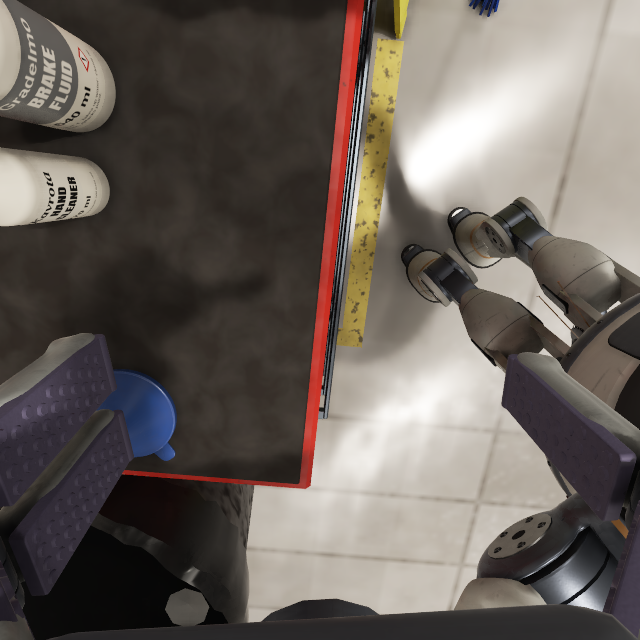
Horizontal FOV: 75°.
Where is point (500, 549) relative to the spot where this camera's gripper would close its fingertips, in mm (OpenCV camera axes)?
(145, 160, 197)

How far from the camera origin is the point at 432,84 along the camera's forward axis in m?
1.125

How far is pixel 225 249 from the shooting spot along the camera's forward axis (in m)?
0.435

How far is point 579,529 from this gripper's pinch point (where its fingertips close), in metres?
0.284

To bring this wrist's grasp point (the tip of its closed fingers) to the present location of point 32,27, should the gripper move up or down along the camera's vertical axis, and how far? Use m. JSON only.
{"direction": "up", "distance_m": 0.216}

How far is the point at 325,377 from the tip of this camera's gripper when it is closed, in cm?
52.8

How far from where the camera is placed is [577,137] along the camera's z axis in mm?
1165

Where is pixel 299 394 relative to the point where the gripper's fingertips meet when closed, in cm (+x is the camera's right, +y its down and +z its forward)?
(-2.2, 6.6, 35.6)

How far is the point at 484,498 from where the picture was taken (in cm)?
154.5

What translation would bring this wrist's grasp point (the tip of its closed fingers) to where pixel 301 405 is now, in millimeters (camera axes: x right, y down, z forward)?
(-20, 80, 360)

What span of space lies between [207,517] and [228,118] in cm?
62.8

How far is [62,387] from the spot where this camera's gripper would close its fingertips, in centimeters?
6.8

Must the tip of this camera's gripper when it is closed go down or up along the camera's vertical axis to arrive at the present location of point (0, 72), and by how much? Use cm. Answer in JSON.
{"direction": "up", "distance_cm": 17.3}

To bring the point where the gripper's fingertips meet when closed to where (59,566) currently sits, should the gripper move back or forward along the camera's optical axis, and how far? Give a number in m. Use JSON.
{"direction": "back", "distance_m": 0.033}

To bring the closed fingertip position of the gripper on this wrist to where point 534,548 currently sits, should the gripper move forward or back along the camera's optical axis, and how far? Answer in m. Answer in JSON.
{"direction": "forward", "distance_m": 0.169}

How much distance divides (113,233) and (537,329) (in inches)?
25.05

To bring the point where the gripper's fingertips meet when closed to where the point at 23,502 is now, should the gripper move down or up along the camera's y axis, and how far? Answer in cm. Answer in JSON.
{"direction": "down", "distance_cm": 2.0}

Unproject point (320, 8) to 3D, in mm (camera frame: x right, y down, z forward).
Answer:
(0, -277, 369)

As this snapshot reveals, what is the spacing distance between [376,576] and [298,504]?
18.42 inches

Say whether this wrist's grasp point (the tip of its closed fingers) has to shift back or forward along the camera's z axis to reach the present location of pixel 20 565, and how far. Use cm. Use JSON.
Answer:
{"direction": "back", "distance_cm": 4.2}
